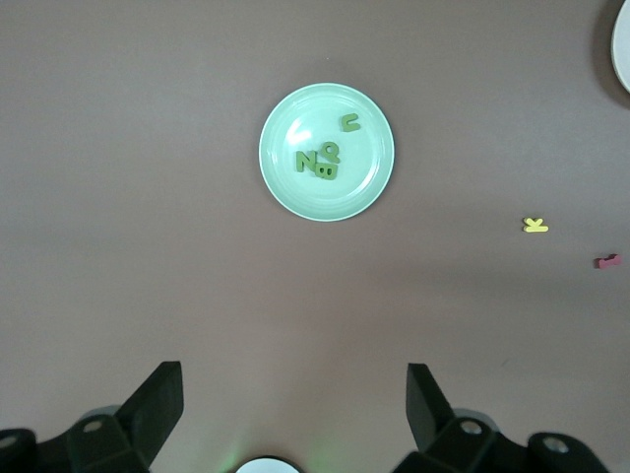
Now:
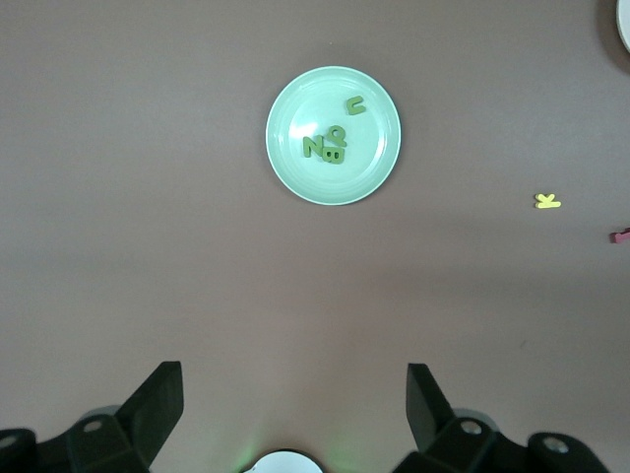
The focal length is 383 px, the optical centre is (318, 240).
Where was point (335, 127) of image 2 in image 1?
[328, 143]
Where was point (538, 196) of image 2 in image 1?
[527, 220]
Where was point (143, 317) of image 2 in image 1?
[130, 323]
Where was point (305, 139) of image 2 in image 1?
[299, 154]
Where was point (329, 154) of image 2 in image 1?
[322, 170]
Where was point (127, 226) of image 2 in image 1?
[116, 232]
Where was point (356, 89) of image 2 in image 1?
[352, 106]
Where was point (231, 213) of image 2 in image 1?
[222, 224]
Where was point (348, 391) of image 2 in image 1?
[333, 402]
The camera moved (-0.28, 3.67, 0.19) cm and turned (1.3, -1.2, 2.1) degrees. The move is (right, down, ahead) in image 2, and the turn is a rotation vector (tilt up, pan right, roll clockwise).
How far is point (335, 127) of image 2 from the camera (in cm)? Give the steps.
Match in image 1: (328, 143)
Lens distortion: small
Without the rotation = (328, 143) rotated by (-1.3, 1.2, -2.1) degrees = (333, 152)
Disparity in y = 152 − 127 = 25 px
Pixels from centre = 152 − 240 = -88 px
Depth = (focal length × move down − pixels from centre × move ahead) ÷ disparity = (383 × 3.67 − (-88) × 0.19) ÷ 25 = (1405.61 − (-16.72)) ÷ 25 = 1422.33 ÷ 25 = 56.9 cm
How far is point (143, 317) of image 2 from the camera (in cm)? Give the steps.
Match in image 1: (130, 323)
Lens distortion: small
Without the rotation = (130, 323) rotated by (-1.3, 1.2, -2.1) degrees = (142, 338)
Disparity in y = 338 − 317 = 21 px
Pixels from centre = 338 − 240 = 98 px
Depth = (focal length × move down − pixels from centre × move ahead) ÷ disparity = (383 × 3.67 − 98 × 0.19) ÷ 21 = (1405.61 − 18.62) ÷ 21 = 1386.99 ÷ 21 = 66.0 cm
